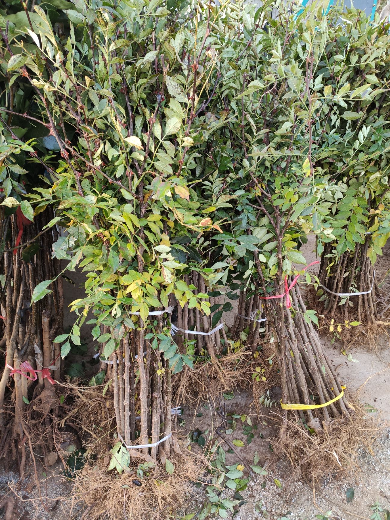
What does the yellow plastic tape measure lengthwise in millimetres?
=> close to 130 mm
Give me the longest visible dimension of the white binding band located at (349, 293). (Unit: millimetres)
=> I'd put the white binding band located at (349, 293) at 153 mm.
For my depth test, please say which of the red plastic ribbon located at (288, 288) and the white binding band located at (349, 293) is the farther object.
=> The white binding band, it's more distant.
